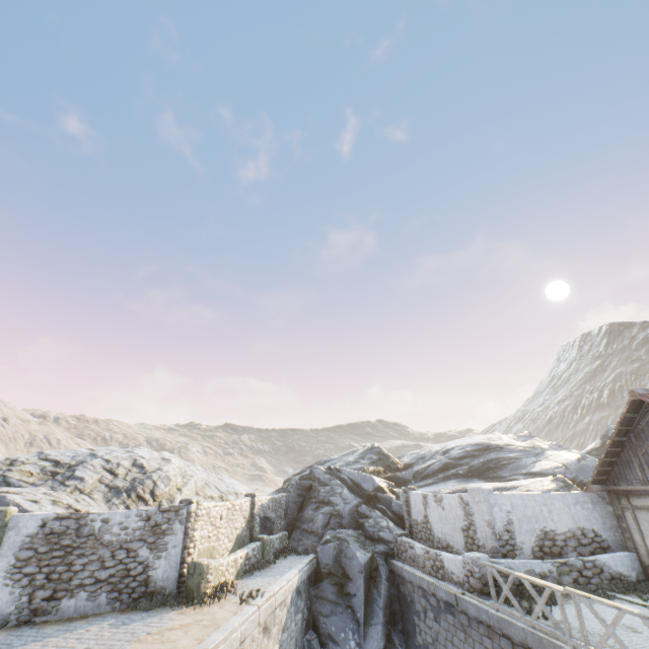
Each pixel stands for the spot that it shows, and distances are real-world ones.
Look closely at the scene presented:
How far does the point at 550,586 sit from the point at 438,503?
7.05m

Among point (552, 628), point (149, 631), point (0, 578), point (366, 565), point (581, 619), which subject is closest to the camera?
point (581, 619)

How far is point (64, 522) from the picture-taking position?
11.3 metres

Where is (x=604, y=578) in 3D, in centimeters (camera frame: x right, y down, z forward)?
(948, 859, 1098)

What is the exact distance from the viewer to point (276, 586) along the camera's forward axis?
12.3 metres

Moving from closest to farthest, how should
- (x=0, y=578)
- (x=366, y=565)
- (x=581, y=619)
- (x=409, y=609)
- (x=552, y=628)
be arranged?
(x=581, y=619) → (x=552, y=628) → (x=0, y=578) → (x=409, y=609) → (x=366, y=565)

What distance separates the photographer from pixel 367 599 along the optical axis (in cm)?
1515

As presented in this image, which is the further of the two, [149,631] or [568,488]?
[568,488]

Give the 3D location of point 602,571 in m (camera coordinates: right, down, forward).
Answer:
(9.49, 8.42, 11.06)

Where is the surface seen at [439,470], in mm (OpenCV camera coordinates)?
(9183, 11610, 25891)

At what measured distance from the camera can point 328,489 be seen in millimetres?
20406

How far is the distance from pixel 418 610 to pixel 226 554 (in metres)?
8.66

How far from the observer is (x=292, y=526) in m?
20.8

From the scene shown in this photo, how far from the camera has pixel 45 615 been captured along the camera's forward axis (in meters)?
10.2

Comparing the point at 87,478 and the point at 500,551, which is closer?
the point at 500,551

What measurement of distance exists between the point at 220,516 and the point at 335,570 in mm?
6413

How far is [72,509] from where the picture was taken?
1422 cm

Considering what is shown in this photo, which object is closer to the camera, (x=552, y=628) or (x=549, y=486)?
(x=552, y=628)

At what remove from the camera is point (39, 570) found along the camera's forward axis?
417 inches

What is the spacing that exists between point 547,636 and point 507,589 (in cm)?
127

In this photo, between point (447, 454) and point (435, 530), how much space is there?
13553 mm

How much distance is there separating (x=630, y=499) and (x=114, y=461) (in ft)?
86.4

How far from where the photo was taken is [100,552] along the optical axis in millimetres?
11352
